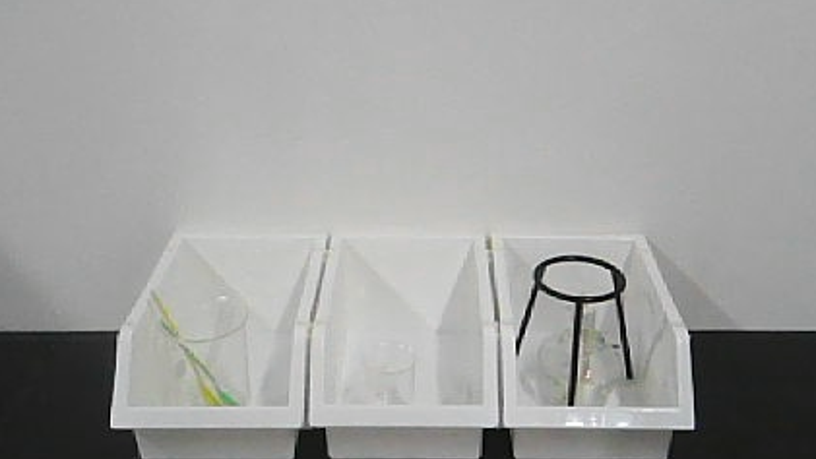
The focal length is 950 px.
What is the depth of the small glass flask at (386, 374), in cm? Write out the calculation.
Edge pixels: (357, 374), (415, 374)
Physical size ≈ 5.7 cm
Size in pixels = 415 - 357 = 58 px
Depth = focal length × physical size / size in pixels = 950 × 5.7 / 58 = 93.4 cm
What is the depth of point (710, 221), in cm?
94.8
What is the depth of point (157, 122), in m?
0.907
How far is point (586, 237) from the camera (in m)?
0.947
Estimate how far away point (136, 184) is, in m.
0.935
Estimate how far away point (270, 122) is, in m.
0.908
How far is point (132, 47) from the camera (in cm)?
88.2
